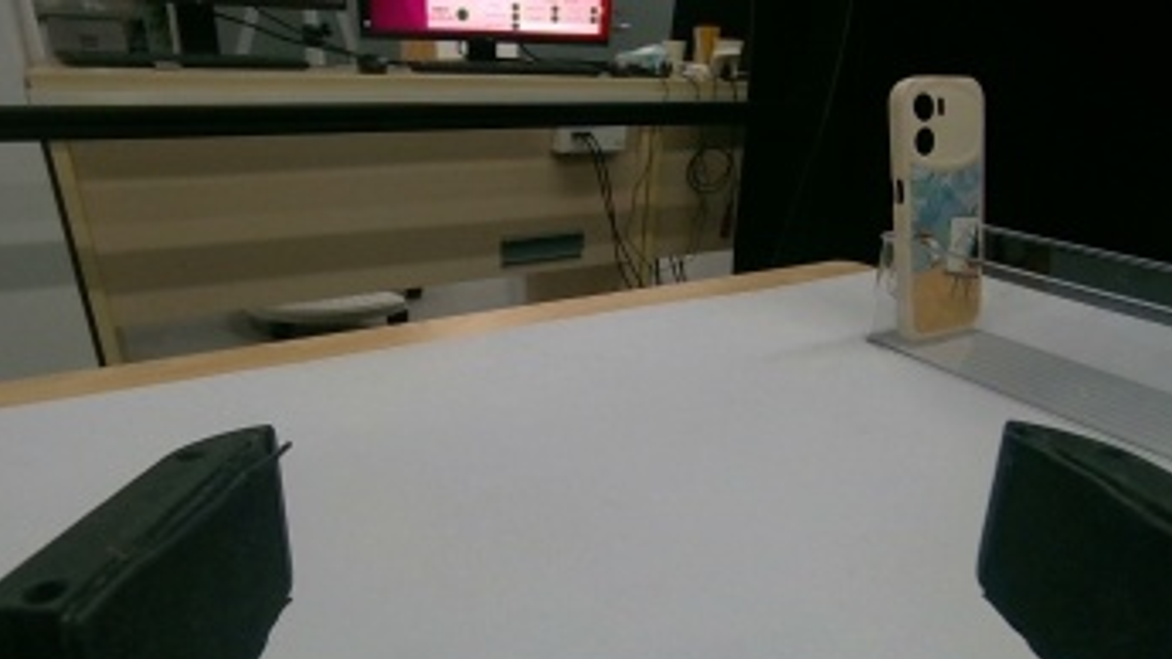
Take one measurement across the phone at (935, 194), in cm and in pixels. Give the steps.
Real size ~ 16.5 cm
Endpoints: (935, 76), (935, 334)
Apparent size = 334 - 76 = 258 px
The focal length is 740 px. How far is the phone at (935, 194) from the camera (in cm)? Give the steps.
Depth = focal length * real size / apparent size = 740 * 16.5 / 258 = 47.3 cm
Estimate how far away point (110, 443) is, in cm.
35.1
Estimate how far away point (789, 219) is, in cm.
155.8
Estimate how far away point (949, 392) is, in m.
0.433
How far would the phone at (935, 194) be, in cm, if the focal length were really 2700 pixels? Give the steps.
Depth = focal length * real size / apparent size = 2700 * 16.5 / 258 = 172.7 cm
